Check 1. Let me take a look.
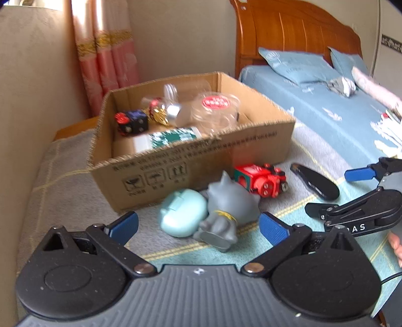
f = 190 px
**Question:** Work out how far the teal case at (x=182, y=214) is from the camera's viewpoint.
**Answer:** around 18.9 cm

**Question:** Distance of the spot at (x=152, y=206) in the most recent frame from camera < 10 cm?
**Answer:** no

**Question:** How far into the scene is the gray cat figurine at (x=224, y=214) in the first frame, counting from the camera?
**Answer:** around 16.8 cm

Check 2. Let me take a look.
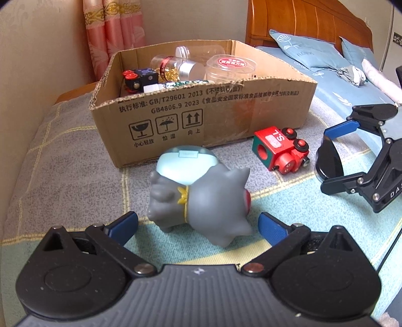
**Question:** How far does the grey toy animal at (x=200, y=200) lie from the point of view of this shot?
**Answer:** around 12.2 cm

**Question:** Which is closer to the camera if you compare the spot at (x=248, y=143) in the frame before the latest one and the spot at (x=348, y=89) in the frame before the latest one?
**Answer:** the spot at (x=248, y=143) in the frame before the latest one

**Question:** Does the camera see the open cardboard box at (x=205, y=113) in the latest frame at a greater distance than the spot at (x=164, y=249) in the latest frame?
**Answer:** yes

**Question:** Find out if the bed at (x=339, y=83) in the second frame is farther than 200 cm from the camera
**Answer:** no

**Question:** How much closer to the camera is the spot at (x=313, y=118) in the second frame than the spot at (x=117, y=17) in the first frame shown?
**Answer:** 29.2 cm

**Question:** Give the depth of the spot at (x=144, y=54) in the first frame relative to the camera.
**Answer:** around 106.8 cm

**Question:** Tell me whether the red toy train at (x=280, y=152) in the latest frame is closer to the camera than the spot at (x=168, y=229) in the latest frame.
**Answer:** no

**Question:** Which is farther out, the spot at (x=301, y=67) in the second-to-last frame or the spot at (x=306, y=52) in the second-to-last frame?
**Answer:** the spot at (x=306, y=52) in the second-to-last frame

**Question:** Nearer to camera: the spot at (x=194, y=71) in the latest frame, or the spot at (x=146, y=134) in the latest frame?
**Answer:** the spot at (x=146, y=134) in the latest frame

